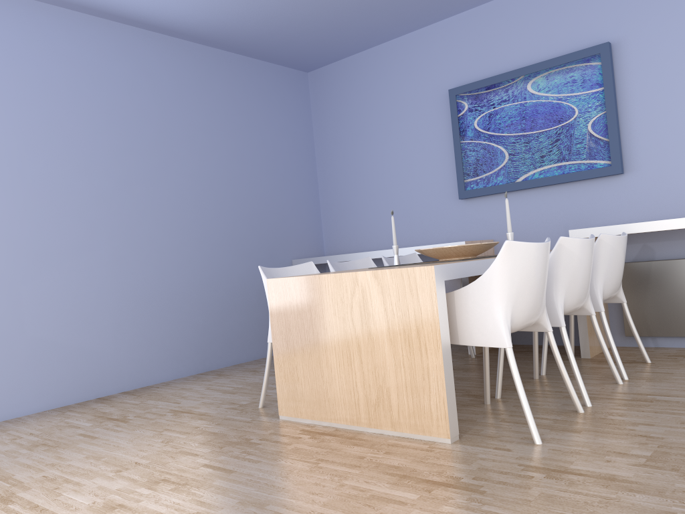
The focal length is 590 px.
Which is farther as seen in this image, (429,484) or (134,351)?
(134,351)

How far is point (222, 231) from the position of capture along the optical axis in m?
4.98

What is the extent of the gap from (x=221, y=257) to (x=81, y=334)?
4.30 ft

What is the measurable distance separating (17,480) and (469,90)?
3.98 m

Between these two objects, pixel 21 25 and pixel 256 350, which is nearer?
pixel 21 25

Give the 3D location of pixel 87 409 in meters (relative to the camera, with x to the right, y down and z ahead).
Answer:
(-1.60, 0.95, 3.72)

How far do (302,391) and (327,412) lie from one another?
0.18m

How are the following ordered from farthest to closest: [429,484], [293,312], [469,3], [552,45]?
1. [469,3]
2. [552,45]
3. [293,312]
4. [429,484]

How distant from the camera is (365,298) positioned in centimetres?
262

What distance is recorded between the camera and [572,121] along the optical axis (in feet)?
13.9

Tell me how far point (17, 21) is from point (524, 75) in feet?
11.5

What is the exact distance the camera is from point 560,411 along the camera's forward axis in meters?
2.69

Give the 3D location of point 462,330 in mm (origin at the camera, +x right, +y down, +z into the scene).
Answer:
(505, 311, 2493)

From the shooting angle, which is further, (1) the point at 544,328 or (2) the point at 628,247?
(2) the point at 628,247

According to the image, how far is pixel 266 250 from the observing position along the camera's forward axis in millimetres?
5339

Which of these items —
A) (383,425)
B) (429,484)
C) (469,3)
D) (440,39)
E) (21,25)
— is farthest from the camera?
(440,39)

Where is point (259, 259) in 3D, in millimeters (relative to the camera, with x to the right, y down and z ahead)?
(-739, 21, 5264)

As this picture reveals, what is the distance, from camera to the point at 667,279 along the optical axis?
3870mm

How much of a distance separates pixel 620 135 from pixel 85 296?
12.6 feet

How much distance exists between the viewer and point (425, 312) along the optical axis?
242cm

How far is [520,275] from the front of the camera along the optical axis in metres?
2.40

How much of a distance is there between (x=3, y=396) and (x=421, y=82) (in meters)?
3.90

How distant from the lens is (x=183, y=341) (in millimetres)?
4612
